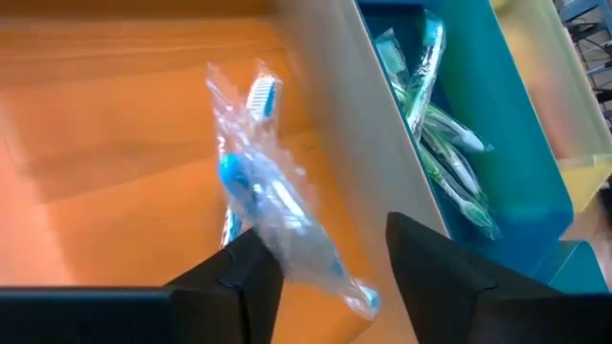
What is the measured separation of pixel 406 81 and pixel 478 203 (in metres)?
0.14

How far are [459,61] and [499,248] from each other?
0.618 ft

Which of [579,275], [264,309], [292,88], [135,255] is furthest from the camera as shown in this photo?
[579,275]

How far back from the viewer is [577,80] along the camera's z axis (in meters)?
0.41

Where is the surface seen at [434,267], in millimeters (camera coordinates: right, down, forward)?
(29, 21, 71)

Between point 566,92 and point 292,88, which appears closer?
point 292,88

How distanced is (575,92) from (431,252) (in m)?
0.49

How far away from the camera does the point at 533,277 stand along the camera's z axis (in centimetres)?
22.9

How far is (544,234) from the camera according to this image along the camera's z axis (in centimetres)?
27.2

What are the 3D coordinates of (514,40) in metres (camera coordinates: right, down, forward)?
(0.295, -0.191, 0.437)

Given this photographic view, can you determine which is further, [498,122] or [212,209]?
[498,122]

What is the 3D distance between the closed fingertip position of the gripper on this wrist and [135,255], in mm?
112

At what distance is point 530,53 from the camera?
43.4 centimetres

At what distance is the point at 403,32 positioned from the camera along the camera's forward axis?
0.31 metres

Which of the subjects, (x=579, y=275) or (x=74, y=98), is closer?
(x=74, y=98)

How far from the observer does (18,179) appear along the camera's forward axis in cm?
13.9

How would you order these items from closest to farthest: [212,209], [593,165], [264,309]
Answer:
[264,309], [212,209], [593,165]

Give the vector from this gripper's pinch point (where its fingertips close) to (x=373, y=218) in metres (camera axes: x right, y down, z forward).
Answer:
(0.035, 0.011, 0.106)

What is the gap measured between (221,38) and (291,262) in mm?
174

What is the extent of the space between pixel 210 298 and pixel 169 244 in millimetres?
138

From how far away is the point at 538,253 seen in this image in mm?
250

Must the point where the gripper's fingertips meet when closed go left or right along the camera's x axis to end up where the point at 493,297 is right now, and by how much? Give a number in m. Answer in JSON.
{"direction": "right", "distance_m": 0.022}

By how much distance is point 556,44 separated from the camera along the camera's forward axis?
1.363 feet

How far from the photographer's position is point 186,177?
0.588 feet

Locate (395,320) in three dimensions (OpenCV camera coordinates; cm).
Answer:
(6.4, 10.7, 22.5)

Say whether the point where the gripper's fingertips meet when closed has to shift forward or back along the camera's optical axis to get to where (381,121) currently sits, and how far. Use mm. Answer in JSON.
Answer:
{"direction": "forward", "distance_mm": 80}
